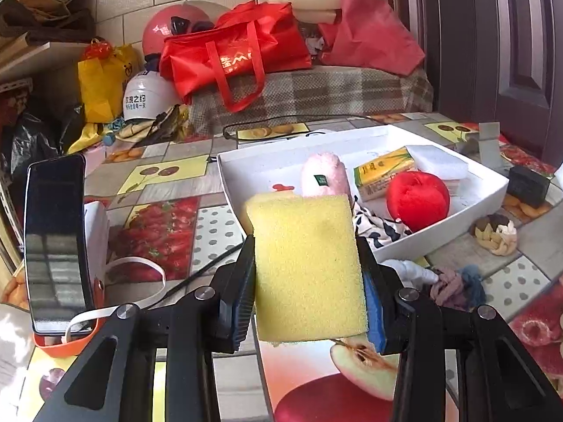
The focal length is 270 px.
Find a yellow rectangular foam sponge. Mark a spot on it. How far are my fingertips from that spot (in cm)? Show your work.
Where the fingertips would meet: pixel (304, 250), depth ~ 13.1 cm
Yellow rectangular foam sponge: pixel (309, 289), depth ~ 8.6 cm
Ahead = object depth - fingertip depth = 8.6 - 13.1 = -4.5 cm
Right of the fingertips ~ 0.2 cm
Down from the fingertips ~ 0.2 cm
Total distance = sqrt(ahead**2 + right**2 + down**2) = sqrt((-4.5)**2 + 0.2**2 + 0.2**2) = 4.5 cm
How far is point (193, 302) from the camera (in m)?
0.069
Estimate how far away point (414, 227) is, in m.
0.235
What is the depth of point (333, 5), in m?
0.693
